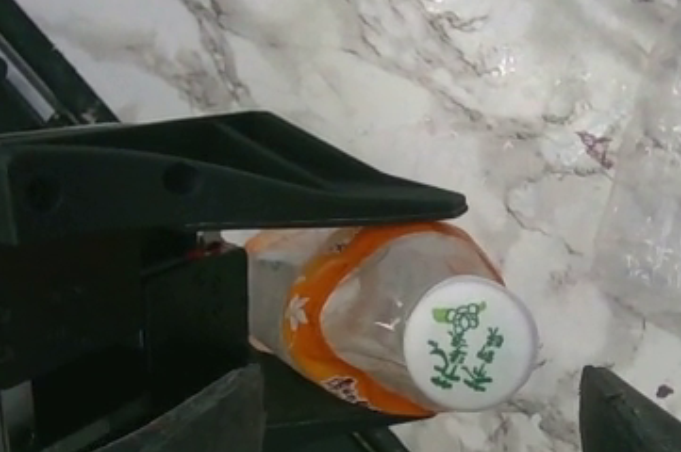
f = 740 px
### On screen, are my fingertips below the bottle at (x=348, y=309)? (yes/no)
Yes.

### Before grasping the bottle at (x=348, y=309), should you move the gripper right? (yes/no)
no

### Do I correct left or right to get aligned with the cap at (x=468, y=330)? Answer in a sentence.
Relative to the end effector, the cap at (x=468, y=330) falls on the right.

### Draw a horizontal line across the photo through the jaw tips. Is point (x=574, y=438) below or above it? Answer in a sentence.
Point (x=574, y=438) appears below the jaw tips in the photo.

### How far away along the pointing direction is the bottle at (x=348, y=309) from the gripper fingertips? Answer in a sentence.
The fingertips would come level with the bottle at (x=348, y=309) after a forward move of 1.7 in.

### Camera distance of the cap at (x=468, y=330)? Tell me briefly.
The depth of the cap at (x=468, y=330) is 6.4 in.

